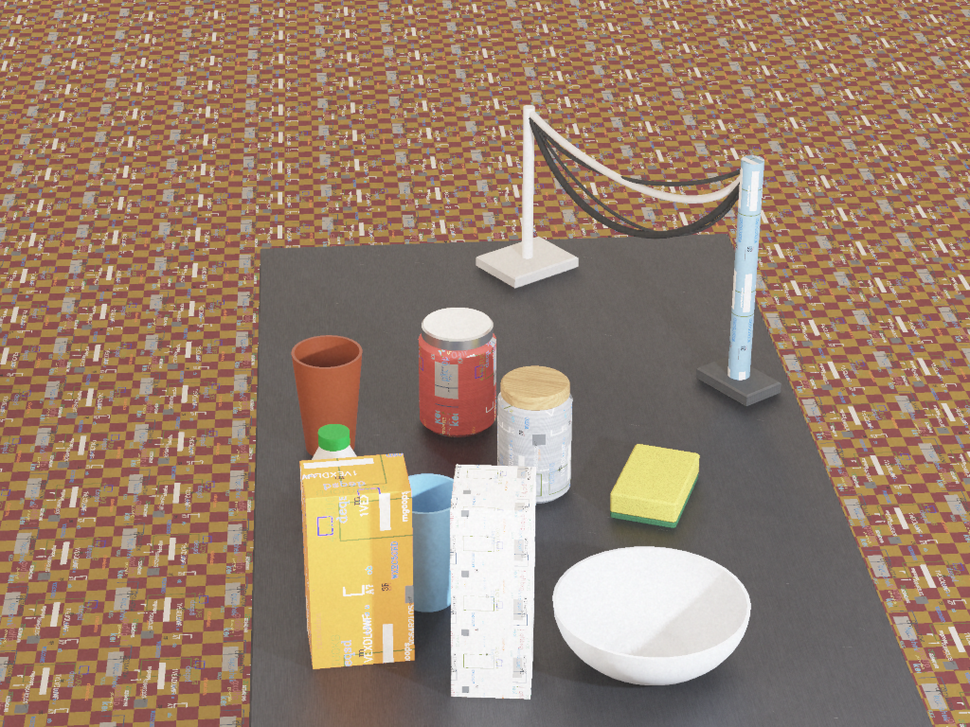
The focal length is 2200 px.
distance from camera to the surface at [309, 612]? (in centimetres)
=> 196 centimetres
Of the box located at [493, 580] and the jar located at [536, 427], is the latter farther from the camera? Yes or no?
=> yes
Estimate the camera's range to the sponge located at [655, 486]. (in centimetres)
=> 219 centimetres
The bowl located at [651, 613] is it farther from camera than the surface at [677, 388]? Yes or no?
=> no
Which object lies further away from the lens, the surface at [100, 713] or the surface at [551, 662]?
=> the surface at [100, 713]
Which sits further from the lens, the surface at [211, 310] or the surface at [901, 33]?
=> the surface at [901, 33]
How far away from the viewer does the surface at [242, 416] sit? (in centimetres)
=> 373 centimetres
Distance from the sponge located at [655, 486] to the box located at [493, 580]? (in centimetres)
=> 36 centimetres
